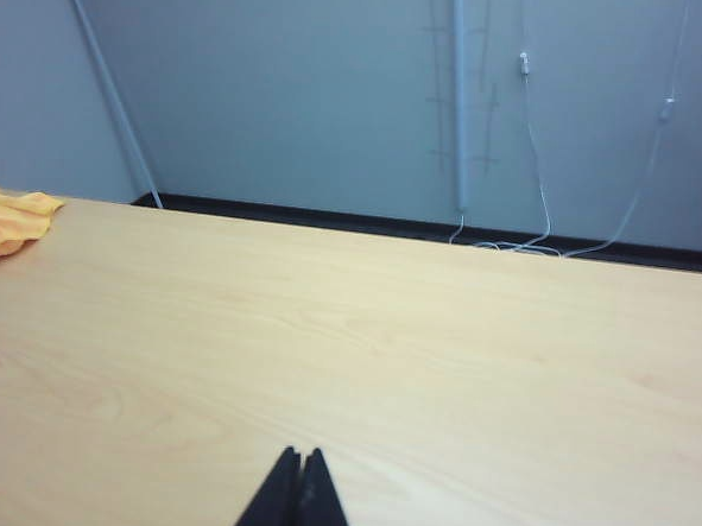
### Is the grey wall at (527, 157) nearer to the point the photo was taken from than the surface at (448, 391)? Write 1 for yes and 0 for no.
0

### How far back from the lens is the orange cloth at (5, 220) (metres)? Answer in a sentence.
The estimated depth of the orange cloth at (5, 220) from the camera is 0.93 m.

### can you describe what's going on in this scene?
a gripper is pointing out over a pale, mostly empty table with a bit of yellow-orange fabric at the left edge. behind the table is a blue-grey wall with some thin white cables hanging down it.

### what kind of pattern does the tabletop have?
a light wood grain

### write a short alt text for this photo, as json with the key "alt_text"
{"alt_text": "a mostly bare table in front of a blue-grey wall, with a bit of fabric at the left edge and thin cables behind"}

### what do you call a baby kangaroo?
a baby kangaroo is called a joey.

